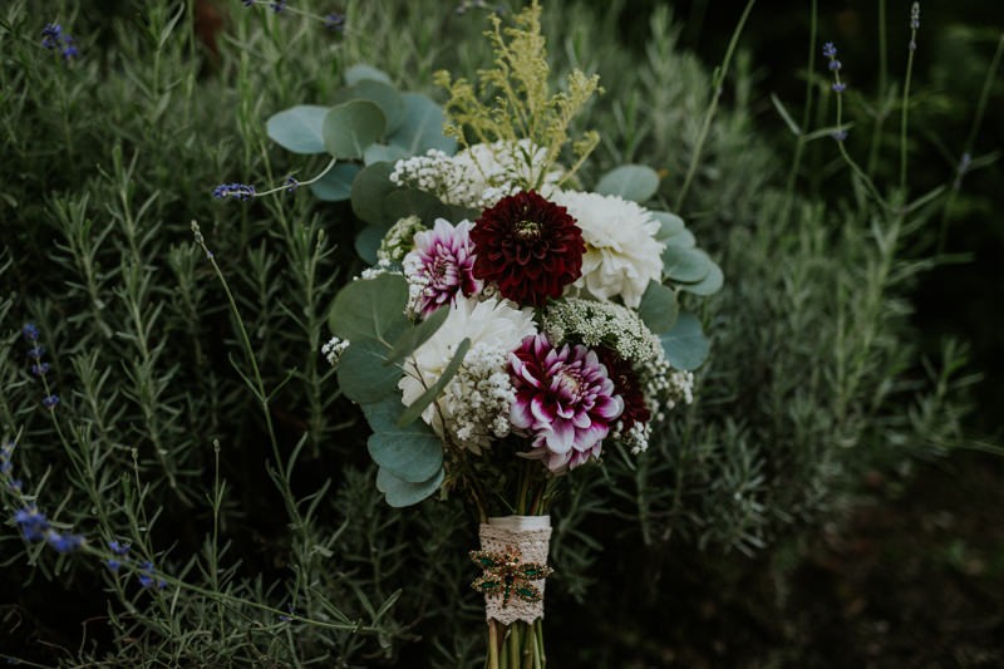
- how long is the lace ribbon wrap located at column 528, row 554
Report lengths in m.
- I'd say 0.082 metres.
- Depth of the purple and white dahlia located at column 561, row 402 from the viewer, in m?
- About 0.818 metres from the camera.
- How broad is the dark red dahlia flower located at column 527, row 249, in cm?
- About 8.3 centimetres across.
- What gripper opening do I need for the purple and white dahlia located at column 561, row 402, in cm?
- About 7.9 centimetres across.
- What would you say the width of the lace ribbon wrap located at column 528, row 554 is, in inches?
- Roughly 2.1 inches.
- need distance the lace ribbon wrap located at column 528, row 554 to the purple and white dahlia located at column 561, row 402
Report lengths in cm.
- The distance is about 12.9 centimetres.
